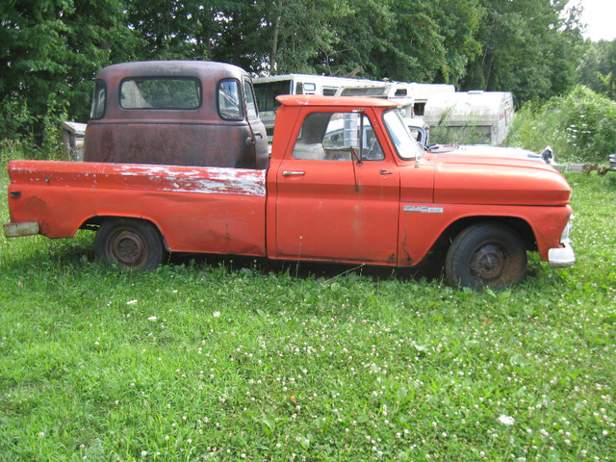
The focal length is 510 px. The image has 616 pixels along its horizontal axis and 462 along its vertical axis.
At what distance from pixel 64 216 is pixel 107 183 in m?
0.56

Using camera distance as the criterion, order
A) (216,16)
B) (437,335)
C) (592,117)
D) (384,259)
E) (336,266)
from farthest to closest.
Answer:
(216,16), (592,117), (336,266), (384,259), (437,335)

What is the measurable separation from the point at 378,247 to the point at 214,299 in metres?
1.60

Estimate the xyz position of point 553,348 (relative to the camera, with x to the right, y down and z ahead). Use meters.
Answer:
(1.84, 0.88, 3.83)

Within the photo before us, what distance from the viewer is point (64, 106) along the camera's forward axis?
1465 cm

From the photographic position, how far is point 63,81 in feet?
48.8

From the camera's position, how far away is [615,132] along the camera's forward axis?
12.1 meters

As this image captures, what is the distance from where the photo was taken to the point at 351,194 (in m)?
4.79

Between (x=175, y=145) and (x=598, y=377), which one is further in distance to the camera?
(x=175, y=145)

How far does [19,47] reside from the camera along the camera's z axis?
13953mm

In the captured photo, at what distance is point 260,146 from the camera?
6.03 meters

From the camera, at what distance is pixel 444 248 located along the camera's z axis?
596 centimetres

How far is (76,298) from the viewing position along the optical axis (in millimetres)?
4664

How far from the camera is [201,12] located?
19.2 meters

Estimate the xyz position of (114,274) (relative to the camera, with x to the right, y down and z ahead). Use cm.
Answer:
(-195, 44, 516)

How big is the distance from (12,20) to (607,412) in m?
15.4

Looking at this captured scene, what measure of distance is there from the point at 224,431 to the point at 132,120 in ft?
12.6

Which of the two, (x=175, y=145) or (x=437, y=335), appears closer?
(x=437, y=335)

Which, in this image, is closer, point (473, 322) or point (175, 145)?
point (473, 322)

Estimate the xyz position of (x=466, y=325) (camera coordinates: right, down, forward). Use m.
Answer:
(1.29, 0.77, 4.16)

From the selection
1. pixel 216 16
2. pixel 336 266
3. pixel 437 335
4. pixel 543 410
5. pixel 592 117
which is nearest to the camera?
pixel 543 410

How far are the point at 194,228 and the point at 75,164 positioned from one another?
141cm

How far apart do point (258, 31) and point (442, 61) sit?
1431 centimetres
